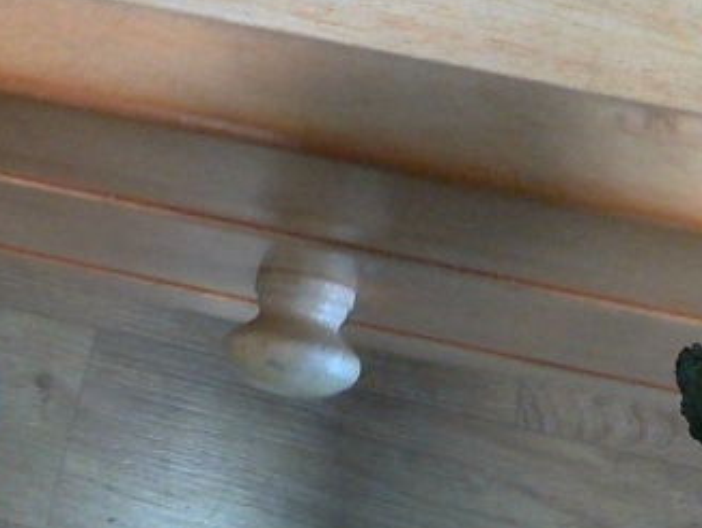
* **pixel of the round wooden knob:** <296, 326>
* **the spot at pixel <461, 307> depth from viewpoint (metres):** 0.15
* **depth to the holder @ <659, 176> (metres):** No holder visible.
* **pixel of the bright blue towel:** Not in view.
